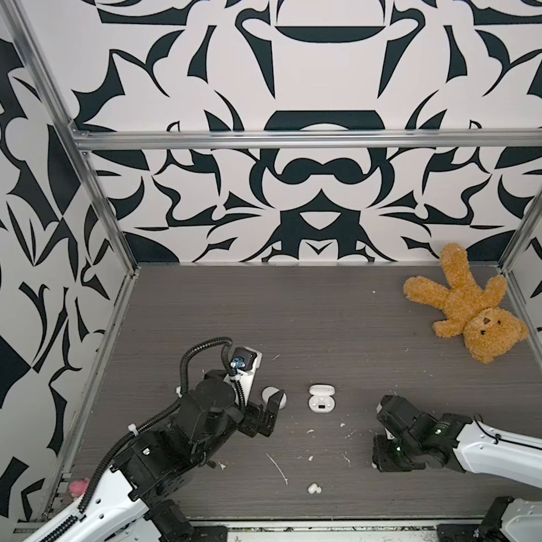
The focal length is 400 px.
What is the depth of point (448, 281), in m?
1.091
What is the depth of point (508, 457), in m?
0.535
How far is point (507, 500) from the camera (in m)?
0.676
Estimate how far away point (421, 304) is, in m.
1.118
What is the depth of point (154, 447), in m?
0.526
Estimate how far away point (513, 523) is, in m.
0.625
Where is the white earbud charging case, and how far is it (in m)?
(321, 400), 0.938 m
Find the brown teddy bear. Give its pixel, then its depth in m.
(490, 334), 0.983 m
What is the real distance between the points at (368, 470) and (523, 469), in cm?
39.1
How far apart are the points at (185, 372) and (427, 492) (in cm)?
59.9
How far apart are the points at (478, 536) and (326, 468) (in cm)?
31.3
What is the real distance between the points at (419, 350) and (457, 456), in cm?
47.0
